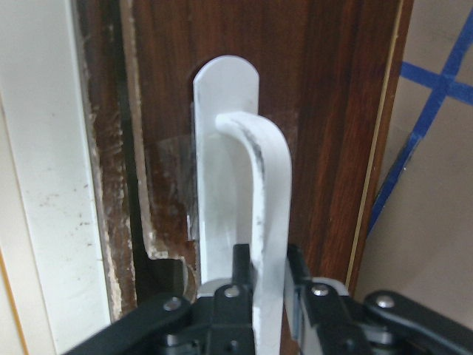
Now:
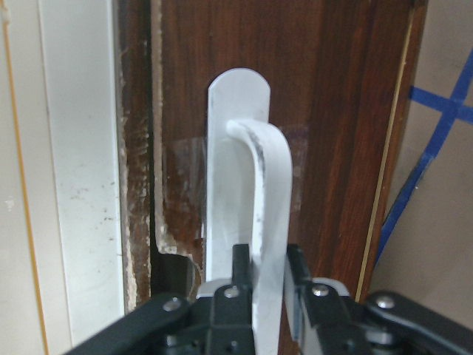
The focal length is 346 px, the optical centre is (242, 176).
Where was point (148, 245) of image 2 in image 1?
[130, 248]
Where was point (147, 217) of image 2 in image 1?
[127, 220]
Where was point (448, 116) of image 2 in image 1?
[439, 93]
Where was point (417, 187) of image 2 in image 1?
[405, 168]
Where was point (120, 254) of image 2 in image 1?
[100, 259]
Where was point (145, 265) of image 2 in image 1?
[129, 268]
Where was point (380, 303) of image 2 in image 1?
on the gripper
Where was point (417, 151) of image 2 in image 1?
[409, 130]
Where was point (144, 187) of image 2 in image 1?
[121, 188]
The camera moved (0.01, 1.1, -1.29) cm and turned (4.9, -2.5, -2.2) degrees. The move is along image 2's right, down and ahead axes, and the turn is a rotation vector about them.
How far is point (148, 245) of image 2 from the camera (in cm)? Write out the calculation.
Same point in image 1: (130, 248)
Lens distortion: small
Corrected for the turn = (130, 248) rotated by (-4.9, 2.5, 2.2) degrees = (141, 274)
Disparity in y = 274 - 245 = 29 px
Pixels from centre = 274 - 176 = 98 px
Depth = (focal length * move down - pixels from centre * move ahead) / disparity = (346 * 1.1 - 98 * (-1.29)) / 29 = (380.6 - (-126.42)) / 29 = 507.02 / 29 = 17.5 cm
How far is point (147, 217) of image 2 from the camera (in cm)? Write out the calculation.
Same point in image 1: (127, 220)
Lens distortion: small
Corrected for the turn = (127, 220) rotated by (-4.9, 2.5, 2.2) degrees = (140, 245)
Disparity in y = 245 - 217 = 28 px
Pixels from centre = 245 - 176 = 69 px
Depth = (focal length * move down - pixels from centre * move ahead) / disparity = (346 * 1.1 - 69 * (-1.29)) / 28 = (380.6 - (-89.01)) / 28 = 469.61 / 28 = 16.8 cm
